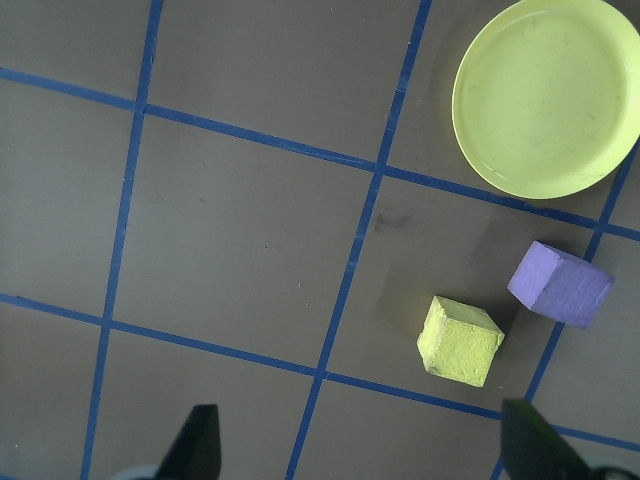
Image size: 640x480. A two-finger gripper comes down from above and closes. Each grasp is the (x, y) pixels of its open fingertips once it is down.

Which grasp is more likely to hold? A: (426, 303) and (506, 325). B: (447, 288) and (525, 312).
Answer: A

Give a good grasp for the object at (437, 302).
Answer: [[413, 347], [500, 324]]

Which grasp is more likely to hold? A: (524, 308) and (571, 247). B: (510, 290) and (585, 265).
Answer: A

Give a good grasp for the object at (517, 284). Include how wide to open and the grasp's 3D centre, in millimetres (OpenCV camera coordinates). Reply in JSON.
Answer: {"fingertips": [[540, 321], [579, 243]], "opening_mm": 87, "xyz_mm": [234, 44, 459]}

